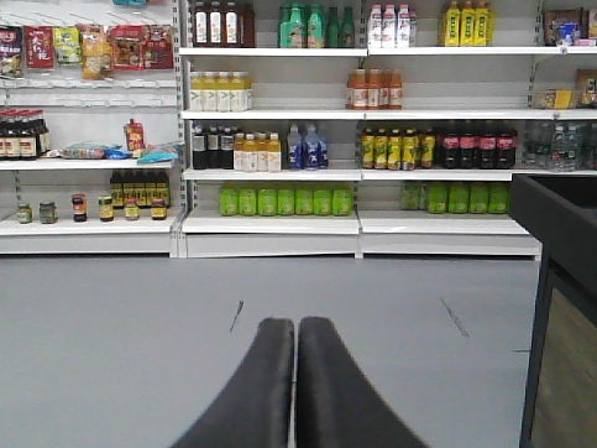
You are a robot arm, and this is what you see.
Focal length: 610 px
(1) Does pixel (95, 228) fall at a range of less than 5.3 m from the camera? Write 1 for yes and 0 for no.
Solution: 1
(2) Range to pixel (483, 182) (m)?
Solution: around 3.09 m
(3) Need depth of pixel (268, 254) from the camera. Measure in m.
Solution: around 2.97 m
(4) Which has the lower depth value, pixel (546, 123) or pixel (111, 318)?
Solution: pixel (111, 318)
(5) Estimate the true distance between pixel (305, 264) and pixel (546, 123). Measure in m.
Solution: around 1.37 m
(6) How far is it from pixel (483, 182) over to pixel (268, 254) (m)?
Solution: around 1.14 m
